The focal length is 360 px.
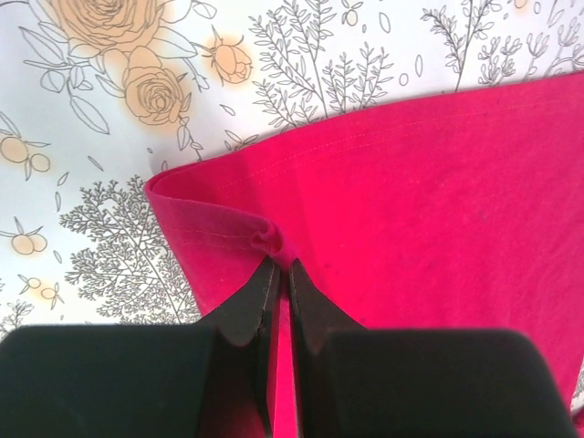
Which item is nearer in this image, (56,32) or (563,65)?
(56,32)

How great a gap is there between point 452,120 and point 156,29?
6.74 inches

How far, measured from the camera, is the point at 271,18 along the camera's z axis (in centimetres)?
16.7

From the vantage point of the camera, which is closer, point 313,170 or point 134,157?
point 134,157

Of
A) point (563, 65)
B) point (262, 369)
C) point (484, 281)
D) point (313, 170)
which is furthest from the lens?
point (484, 281)

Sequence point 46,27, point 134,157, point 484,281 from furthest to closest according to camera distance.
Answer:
point 484,281
point 134,157
point 46,27

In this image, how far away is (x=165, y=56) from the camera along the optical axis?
0.16m

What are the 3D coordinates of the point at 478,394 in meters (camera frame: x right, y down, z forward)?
(0.016, 0.014, 0.030)

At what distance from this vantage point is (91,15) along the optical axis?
147 millimetres

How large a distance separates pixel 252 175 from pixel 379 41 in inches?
3.81

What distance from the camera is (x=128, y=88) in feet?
0.53

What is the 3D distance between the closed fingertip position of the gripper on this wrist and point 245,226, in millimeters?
29

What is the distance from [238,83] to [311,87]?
3.8 cm

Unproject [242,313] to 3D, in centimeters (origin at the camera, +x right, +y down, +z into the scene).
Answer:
(-1.0, 2.2, 8.7)

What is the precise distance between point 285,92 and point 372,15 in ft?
0.19

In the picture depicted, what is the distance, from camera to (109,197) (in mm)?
179

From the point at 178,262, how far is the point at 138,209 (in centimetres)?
3.6

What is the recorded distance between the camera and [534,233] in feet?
0.92

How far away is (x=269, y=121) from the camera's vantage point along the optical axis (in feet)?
0.61

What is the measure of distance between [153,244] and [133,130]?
2.42 inches

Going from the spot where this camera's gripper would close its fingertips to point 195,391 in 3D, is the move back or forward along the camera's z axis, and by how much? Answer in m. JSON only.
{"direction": "back", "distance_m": 0.111}

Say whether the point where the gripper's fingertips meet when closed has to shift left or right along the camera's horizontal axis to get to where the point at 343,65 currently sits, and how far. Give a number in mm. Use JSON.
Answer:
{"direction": "right", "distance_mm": 32}

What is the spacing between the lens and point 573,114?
0.24 m

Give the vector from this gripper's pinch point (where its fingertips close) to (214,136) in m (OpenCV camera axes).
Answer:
(-0.034, -0.062, 0.032)

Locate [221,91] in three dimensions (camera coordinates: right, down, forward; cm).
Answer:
(-3.1, -6.4, 17.4)

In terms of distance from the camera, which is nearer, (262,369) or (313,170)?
(262,369)

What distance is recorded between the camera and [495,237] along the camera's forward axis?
26.9cm
